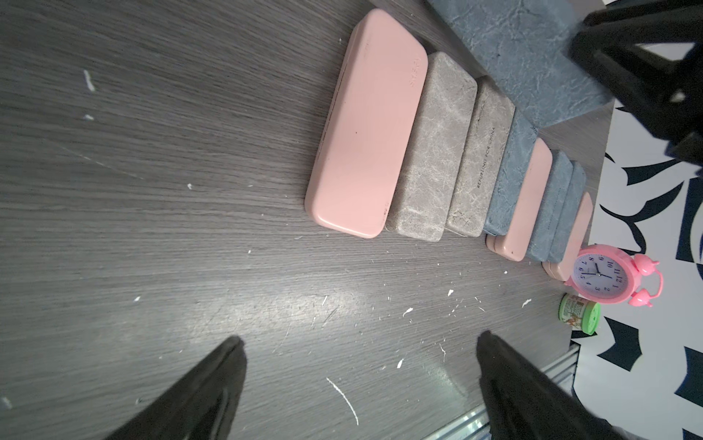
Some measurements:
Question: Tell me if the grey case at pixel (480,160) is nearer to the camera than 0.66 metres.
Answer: Yes

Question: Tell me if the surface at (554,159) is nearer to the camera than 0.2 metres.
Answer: No

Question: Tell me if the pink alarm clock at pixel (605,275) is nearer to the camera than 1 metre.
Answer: Yes

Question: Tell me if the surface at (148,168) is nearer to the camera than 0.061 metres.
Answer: No

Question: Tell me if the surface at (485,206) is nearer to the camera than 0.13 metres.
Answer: No

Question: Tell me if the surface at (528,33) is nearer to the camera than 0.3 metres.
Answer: Yes

